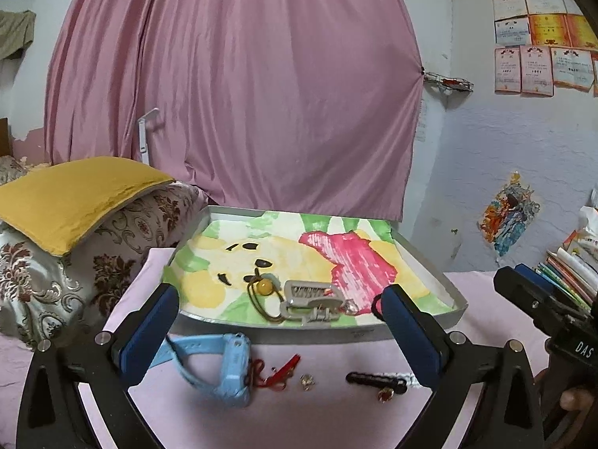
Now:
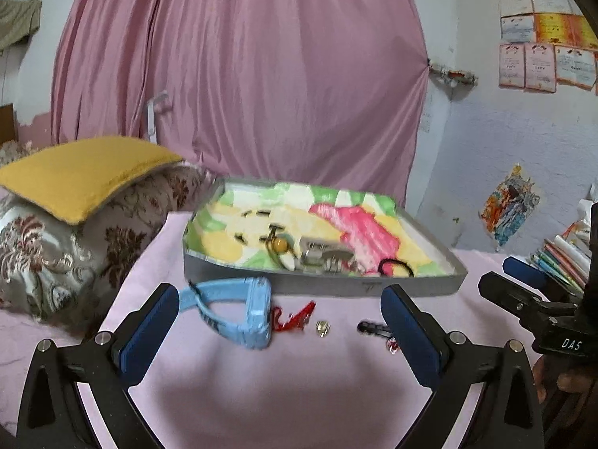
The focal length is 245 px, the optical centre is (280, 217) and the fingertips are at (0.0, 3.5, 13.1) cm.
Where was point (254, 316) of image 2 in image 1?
[230, 381]
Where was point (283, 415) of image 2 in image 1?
out of view
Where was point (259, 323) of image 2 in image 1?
[235, 388]
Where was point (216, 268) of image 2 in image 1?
[192, 321]
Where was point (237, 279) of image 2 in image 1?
[214, 334]
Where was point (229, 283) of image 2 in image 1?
[206, 338]
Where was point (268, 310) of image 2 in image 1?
[246, 372]
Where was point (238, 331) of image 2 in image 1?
[214, 394]
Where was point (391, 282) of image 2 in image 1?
[384, 327]
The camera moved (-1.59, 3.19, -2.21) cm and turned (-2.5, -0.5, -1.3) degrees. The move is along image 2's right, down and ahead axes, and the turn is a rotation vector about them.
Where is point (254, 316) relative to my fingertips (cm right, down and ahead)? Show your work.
Same point in image 1: (230, 381)
Lens distortion: too large to triangulate
Depth by eye: about 15.7 cm
Right of the camera: about -1.8 cm
Down from the camera: about 6.8 cm
From the fingertips = (right, down, depth) - fingertips = (-1.8, 6.8, 15.7) - (0.0, 3.5, 13.1) = (-1.8, 3.3, 2.6) cm
Would closing now pinch that exact spot? no
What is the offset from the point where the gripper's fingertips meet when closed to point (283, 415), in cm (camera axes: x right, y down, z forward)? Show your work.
Same point in image 1: out of view, so can't triangulate
Depth by eye: about 12.1 cm
Right of the camera: about 0.2 cm
Down from the camera: about 13.0 cm
From the fingertips = (right, down, depth) - fingertips = (0.2, 13.0, 12.1) - (0.0, 3.5, 13.1) = (0.2, 9.5, -1.0) cm
Would closing now pinch that exact spot? no
